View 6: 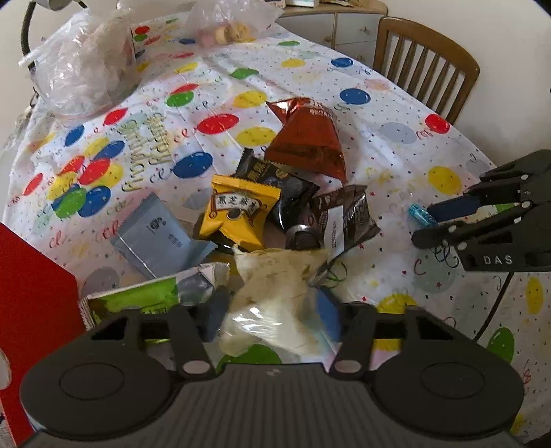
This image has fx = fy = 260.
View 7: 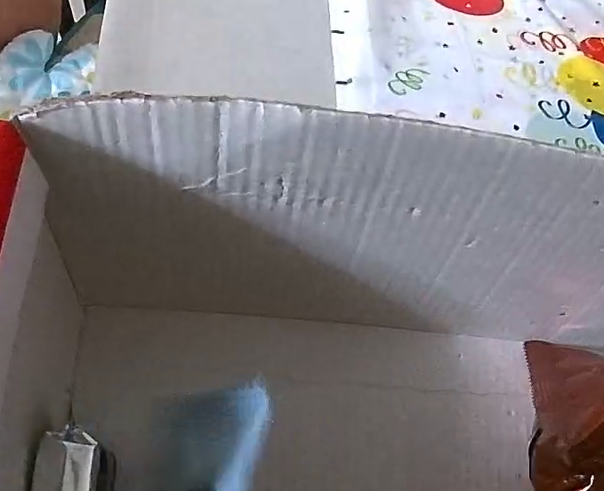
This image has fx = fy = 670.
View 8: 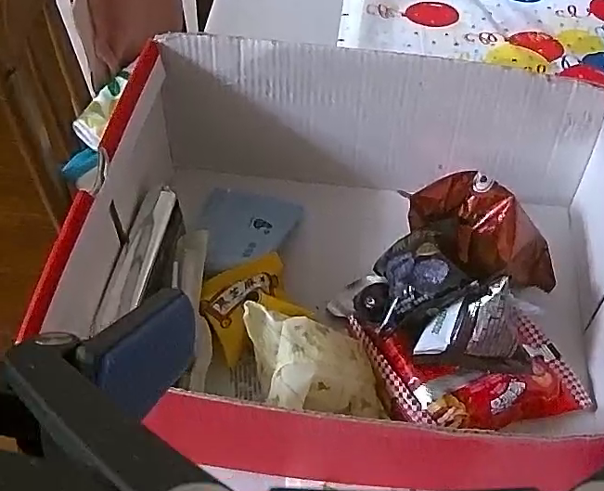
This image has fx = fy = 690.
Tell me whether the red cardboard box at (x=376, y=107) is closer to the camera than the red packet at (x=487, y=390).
no
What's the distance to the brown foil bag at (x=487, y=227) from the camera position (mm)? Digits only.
362
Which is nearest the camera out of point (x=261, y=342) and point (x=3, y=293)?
point (x=261, y=342)
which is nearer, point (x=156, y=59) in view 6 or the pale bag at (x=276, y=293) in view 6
pale bag at (x=276, y=293) in view 6
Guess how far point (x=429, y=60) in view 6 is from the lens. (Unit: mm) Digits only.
667
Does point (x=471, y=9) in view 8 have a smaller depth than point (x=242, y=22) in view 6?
no
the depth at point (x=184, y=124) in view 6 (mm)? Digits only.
291
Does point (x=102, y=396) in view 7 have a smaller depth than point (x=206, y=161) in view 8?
yes
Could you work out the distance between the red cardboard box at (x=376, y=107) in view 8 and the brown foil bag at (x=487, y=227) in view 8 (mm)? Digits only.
97
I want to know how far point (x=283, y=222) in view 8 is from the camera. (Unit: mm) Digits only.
416
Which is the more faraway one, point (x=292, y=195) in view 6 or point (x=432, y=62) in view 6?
point (x=432, y=62) in view 6
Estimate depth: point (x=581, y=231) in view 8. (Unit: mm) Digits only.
403
